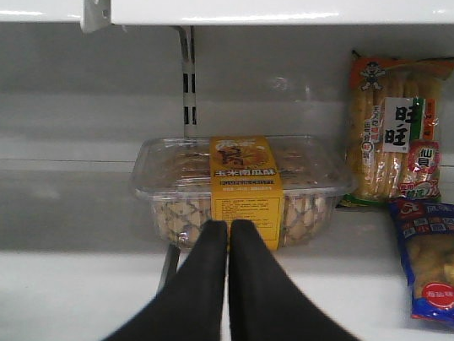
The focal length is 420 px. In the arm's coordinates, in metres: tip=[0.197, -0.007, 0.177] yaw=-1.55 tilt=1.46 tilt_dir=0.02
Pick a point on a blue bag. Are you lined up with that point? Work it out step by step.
Blue bag: at (448, 269)
Going straight down, the gripper lands: below the picture
Offset right in the picture ≈ 0.210 m
Offset up in the picture ≈ 0.203 m
Picture right, in the arm's axes = (cos(yaw), sin(yaw)) = (cos(-1.55), sin(-1.55)) = (0.021, -1.000)
Picture up, in the arm's axes = (-sin(yaw), cos(yaw)) = (1.000, 0.021)
Move = offset right × picture right + offset up × picture up = 0.210 × (0.021, -1.000) + 0.203 × (1.000, 0.021) = (0.207, -0.206) m
Goal = tip + move = (0.197, -0.007) + (0.207, -0.206) = (0.404, -0.213) m
Distance to move = √(0.207² + (-0.206)²) = 0.292 m
Lined up (within 0.02 m)? 0.292 ≥ 0.02, so no
